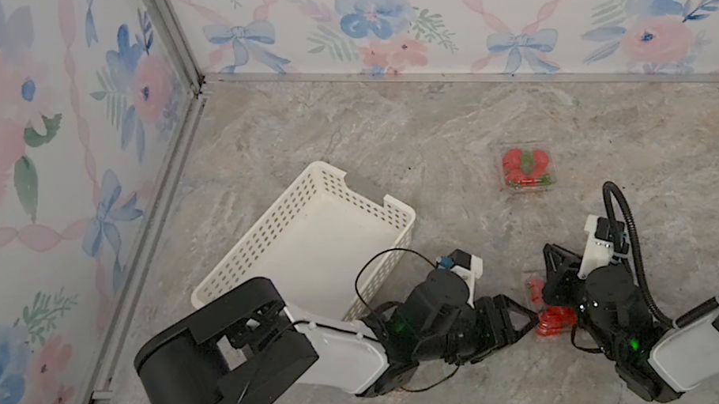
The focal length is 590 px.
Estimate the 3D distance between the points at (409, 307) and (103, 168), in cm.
58.7
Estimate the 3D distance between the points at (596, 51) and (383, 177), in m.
0.519
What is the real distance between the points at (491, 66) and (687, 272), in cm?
55.4
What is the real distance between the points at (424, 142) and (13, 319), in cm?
67.6
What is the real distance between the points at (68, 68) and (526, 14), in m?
0.782
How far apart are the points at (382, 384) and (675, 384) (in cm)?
33.2
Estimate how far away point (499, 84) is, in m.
1.232
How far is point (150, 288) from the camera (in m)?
0.962
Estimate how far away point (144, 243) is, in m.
1.040
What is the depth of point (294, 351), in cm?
47.9
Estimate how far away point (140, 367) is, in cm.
47.8
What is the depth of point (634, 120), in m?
1.170
